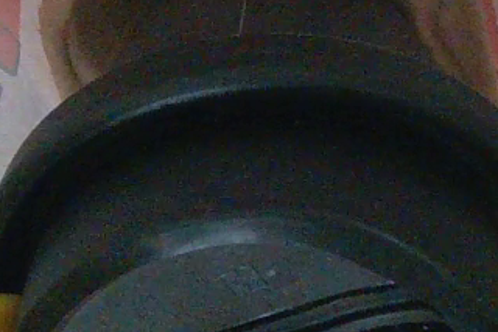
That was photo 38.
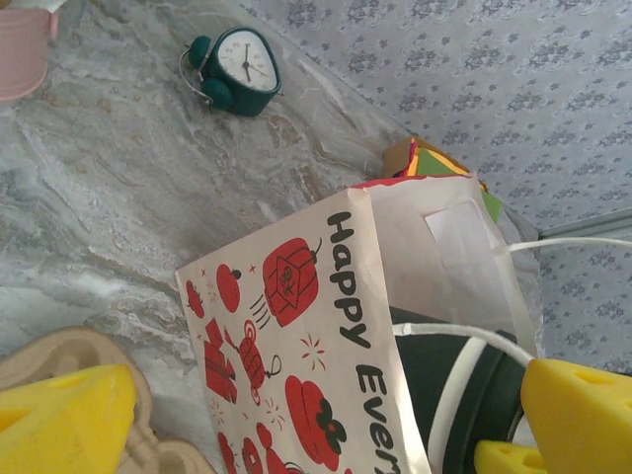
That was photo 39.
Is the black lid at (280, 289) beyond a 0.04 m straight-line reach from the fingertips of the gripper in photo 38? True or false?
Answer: False.
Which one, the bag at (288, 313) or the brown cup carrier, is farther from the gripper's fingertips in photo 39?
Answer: The brown cup carrier.
